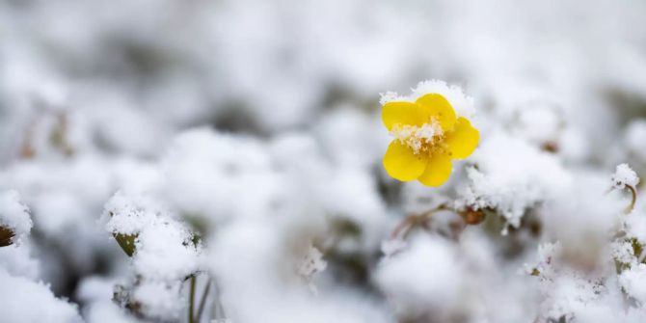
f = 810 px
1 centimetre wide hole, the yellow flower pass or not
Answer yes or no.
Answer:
No.
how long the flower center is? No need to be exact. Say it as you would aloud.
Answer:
One centimetre.
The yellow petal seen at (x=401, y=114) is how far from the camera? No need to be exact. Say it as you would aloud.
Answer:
Seventeen centimetres.
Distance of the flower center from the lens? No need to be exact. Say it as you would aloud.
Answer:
Seventeen centimetres.
